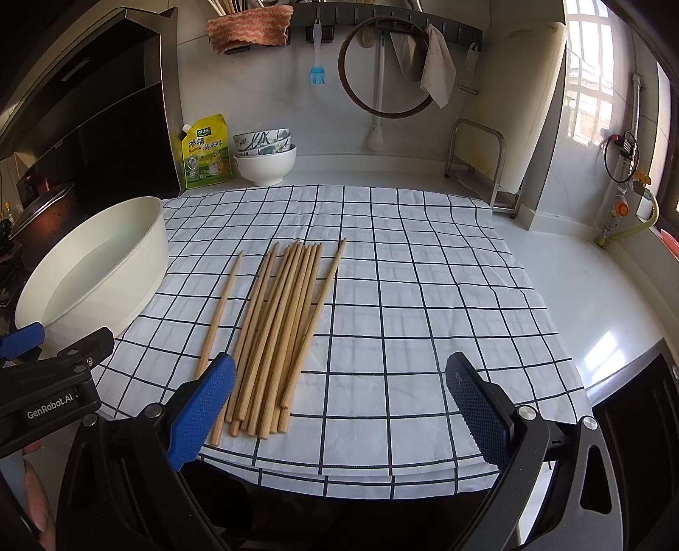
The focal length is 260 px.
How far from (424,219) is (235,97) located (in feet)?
1.67

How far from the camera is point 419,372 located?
20.7 cm

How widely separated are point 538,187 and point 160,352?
646mm

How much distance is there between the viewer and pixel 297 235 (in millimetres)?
359

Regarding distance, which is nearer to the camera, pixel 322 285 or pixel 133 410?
pixel 133 410

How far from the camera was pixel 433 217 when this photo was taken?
1.355ft

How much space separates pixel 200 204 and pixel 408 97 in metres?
0.51

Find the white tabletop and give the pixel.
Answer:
(602, 288)

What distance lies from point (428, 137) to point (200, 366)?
65.6 cm

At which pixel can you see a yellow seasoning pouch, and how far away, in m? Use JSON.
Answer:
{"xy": [206, 154], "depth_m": 0.512}

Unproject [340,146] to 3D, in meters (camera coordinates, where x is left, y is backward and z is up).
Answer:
(0.002, -0.559, 0.344)

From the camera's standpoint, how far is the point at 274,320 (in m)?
0.24

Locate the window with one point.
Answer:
(590, 80)

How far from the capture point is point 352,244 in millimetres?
345

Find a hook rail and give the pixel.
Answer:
[382,21]

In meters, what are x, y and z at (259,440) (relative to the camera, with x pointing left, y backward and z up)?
(0.059, -0.161, -0.110)

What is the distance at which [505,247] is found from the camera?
1.157 ft

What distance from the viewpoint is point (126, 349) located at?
205 millimetres

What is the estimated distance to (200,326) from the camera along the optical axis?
0.24 m

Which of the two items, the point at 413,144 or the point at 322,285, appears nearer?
the point at 322,285

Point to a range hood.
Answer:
(85, 85)

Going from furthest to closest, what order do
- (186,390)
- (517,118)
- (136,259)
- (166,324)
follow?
(517,118) > (166,324) > (136,259) > (186,390)

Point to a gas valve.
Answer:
(621, 208)
